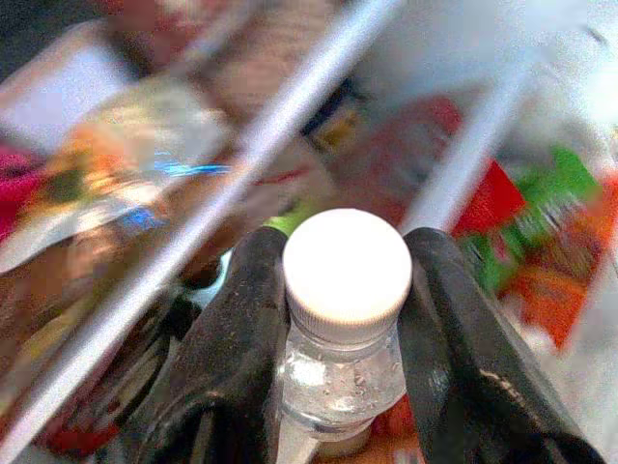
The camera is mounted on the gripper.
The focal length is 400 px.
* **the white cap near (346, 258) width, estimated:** 0.026 meters
